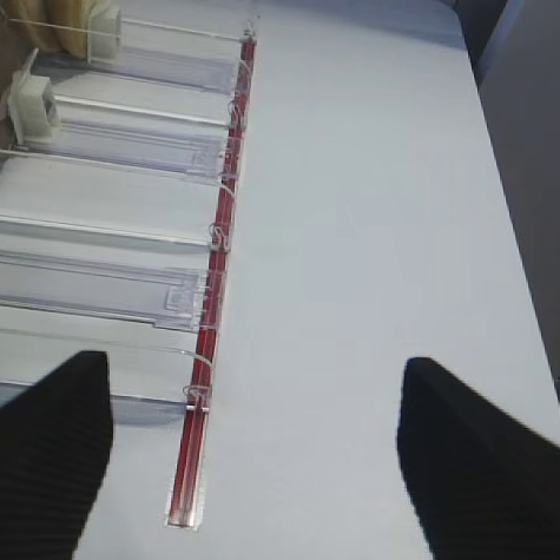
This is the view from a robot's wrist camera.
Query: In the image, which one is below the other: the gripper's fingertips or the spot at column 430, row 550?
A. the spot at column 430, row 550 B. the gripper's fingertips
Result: A
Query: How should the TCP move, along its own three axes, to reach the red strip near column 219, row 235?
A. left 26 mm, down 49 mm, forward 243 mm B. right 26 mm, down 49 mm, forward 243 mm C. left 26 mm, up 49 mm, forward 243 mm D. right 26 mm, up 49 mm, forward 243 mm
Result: A
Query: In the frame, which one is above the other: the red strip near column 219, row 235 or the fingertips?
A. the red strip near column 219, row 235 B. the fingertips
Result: A
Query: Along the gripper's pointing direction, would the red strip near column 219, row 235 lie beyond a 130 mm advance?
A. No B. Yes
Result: B
